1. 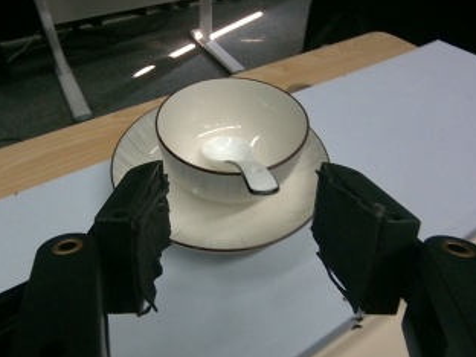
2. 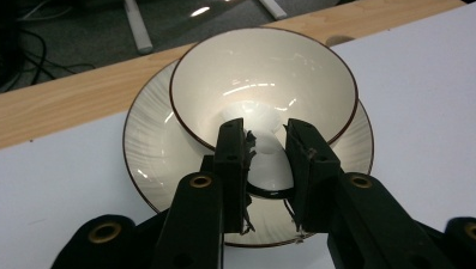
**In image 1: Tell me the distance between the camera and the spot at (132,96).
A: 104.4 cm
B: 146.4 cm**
B

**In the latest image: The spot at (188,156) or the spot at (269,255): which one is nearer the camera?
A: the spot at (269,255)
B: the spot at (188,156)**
A

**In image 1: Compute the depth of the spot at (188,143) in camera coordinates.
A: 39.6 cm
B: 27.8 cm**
B

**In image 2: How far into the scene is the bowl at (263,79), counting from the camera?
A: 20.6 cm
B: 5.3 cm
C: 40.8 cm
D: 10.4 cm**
A

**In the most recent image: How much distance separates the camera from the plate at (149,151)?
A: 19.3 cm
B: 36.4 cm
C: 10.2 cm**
A

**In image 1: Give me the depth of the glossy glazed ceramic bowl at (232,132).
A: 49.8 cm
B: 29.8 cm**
B

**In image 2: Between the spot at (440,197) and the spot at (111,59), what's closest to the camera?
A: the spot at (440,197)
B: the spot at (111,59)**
A

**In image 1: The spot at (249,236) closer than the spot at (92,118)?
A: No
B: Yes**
B

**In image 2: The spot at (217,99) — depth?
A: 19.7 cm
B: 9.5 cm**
A

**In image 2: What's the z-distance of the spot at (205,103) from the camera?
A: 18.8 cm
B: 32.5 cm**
A

